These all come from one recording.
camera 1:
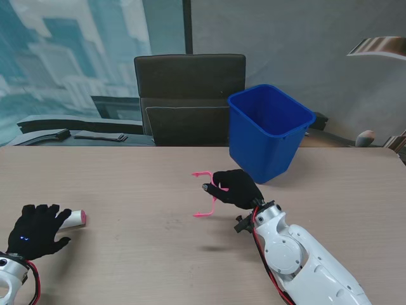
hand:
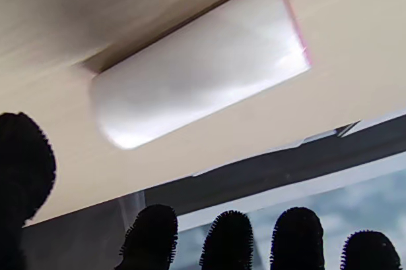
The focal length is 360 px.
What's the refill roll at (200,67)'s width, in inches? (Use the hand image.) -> That'd be about 1.6 inches.
